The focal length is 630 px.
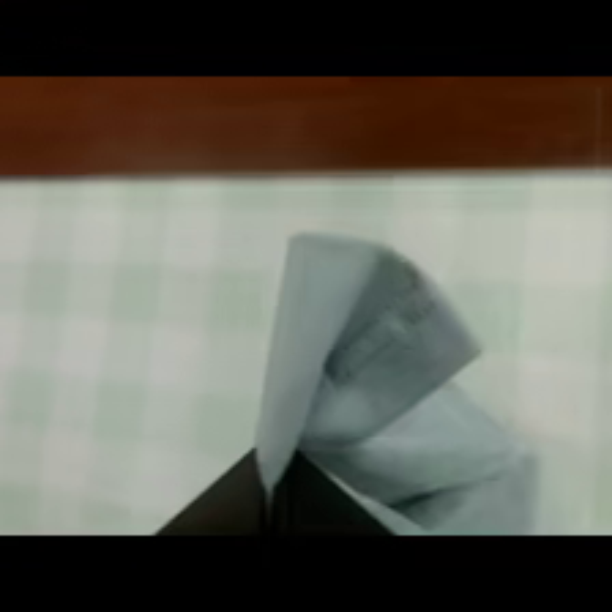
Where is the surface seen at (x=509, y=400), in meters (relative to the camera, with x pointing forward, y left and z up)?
(0.334, -0.130, -0.031)

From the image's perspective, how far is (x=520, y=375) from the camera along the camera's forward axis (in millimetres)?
333

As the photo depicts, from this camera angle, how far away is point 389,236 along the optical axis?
1.210ft

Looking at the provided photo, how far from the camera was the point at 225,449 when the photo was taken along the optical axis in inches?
15.23

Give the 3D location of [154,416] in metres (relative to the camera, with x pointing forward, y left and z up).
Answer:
(0.407, 0.073, -0.049)

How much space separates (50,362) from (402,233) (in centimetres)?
25.5

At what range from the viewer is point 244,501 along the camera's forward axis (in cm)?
14.9

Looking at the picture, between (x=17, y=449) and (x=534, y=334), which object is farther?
(x=17, y=449)

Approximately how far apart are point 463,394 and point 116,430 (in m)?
0.222

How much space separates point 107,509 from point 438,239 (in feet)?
0.882

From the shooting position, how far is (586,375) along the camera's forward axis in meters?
0.322

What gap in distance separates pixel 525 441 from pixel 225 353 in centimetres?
18.0

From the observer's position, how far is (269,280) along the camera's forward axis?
39.1cm

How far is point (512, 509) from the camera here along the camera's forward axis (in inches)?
12.59

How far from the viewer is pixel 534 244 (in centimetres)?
33.8

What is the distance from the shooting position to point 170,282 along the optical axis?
0.412 metres

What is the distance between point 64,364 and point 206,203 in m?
0.149

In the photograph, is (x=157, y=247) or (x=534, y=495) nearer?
(x=534, y=495)

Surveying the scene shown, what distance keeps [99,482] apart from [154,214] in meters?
0.183

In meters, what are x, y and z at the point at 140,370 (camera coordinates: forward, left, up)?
(0.414, 0.083, -0.019)
